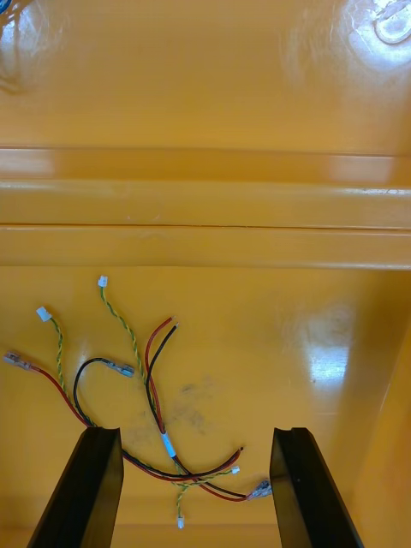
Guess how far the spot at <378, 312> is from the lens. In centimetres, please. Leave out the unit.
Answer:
21
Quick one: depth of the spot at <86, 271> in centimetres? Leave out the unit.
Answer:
19
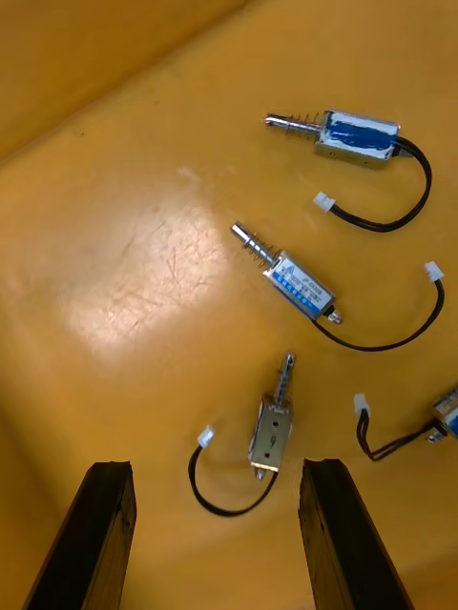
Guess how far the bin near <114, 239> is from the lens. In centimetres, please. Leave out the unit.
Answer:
18
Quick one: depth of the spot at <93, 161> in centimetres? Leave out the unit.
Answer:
17
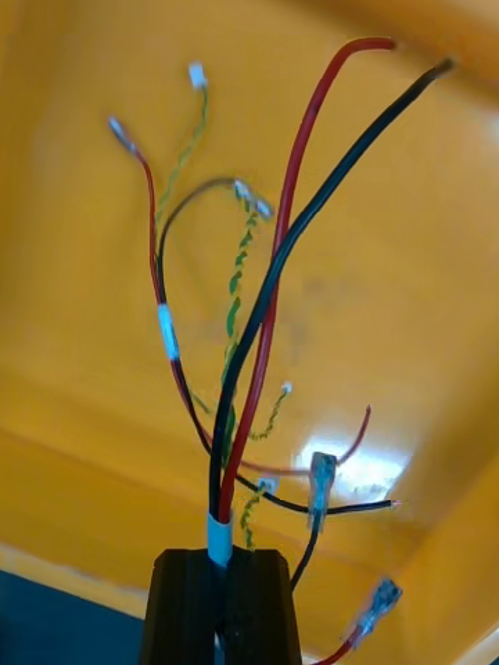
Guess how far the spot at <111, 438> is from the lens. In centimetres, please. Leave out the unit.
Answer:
31
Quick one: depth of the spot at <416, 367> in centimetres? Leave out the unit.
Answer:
28
